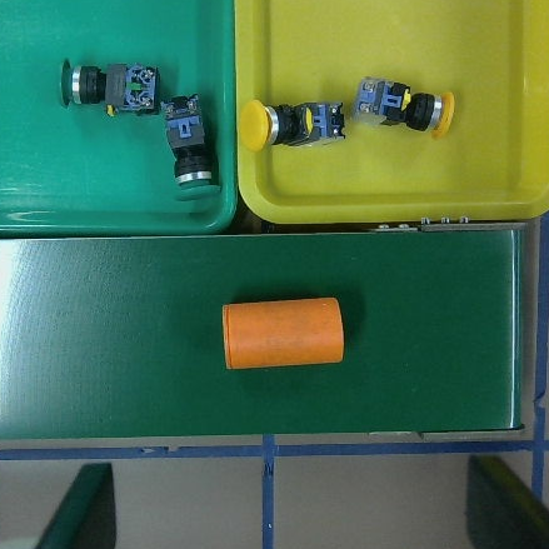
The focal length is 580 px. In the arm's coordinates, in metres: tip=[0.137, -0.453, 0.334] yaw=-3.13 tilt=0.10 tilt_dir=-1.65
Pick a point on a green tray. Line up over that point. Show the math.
Green tray: at (14, 163)
Where the gripper would land: (260, 343)
Offset right in the image ≈ -0.199 m
Offset up in the image ≈ 0.141 m
Image right, in the arm's axes = (cos(yaw), sin(yaw)) = (cos(-3.13), sin(-3.13)) = (-1.000, -0.012)
Image up, in the arm's axes = (-sin(yaw), cos(yaw)) = (0.012, -1.000)
Move = offset right * image right + offset up * image up = -0.199 * (-1.000, -0.012) + 0.141 * (0.012, -1.000) = (0.201, -0.139) m
Goal = tip + move = (0.137, -0.453) + (0.201, -0.139) = (0.338, -0.592) m
Length of the move = sqrt(0.201^2 + (-0.139)^2) = 0.244 m
Lined up before moving (within 0.02 m)? 0.244 >= 0.02, so no
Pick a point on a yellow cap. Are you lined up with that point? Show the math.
Yellow cap: at (254, 119)
Where the gripper would land: (260, 343)
Offset right in the image ≈ 0.001 m
Offset up in the image ≈ 0.162 m
Image right, in the arm's axes = (cos(yaw), sin(yaw)) = (cos(-3.13), sin(-3.13)) = (-1.000, -0.012)
Image up, in the arm's axes = (-sin(yaw), cos(yaw)) = (0.012, -1.000)
Move = offset right * image right + offset up * image up = 0.001 * (-1.000, -0.012) + 0.162 * (0.012, -1.000) = (0.001, -0.162) m
Goal = tip + move = (0.137, -0.453) + (0.001, -0.162) = (0.138, -0.615) m
Length of the move = sqrt(0.001^2 + (-0.162)^2) = 0.162 m
Lined up (within 0.02 m)? 0.162 >= 0.02, so no
